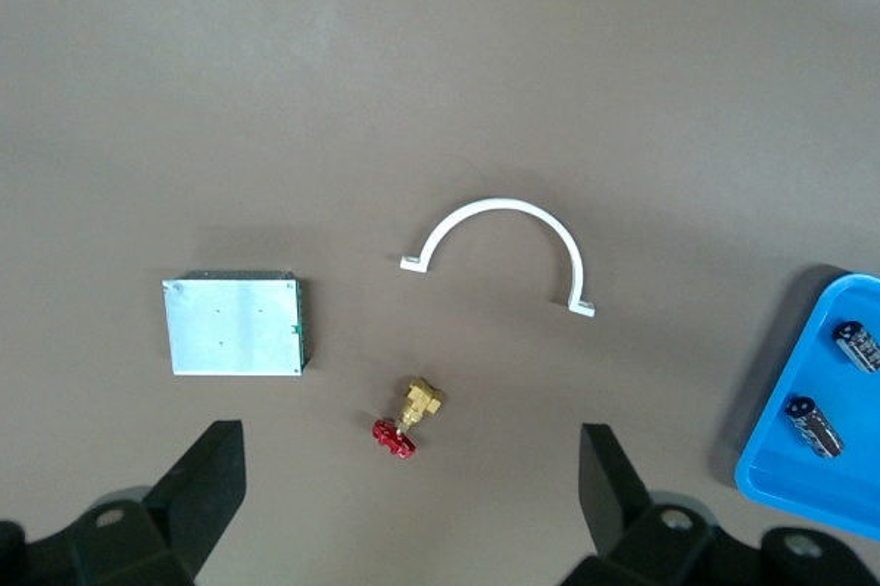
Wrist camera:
Euclidean distance, fingertips → the white curved clip?
About 0.425 m.

